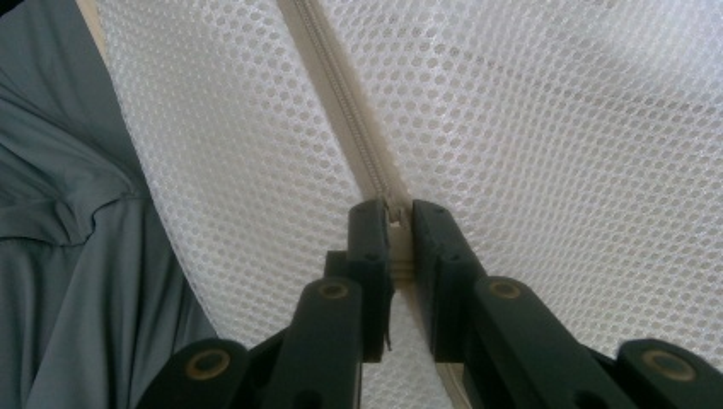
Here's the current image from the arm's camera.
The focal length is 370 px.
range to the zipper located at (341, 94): 10cm
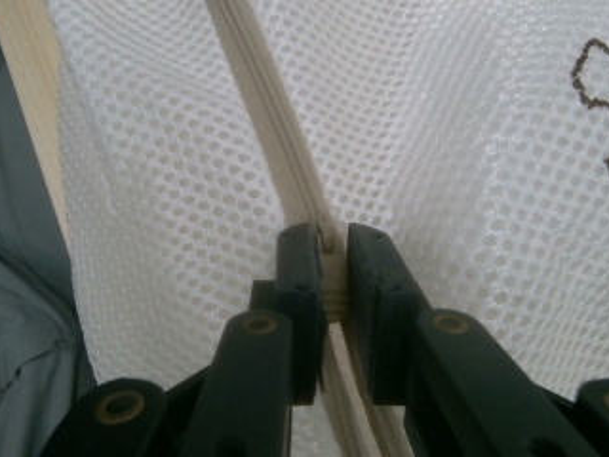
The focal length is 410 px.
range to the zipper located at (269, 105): 10cm
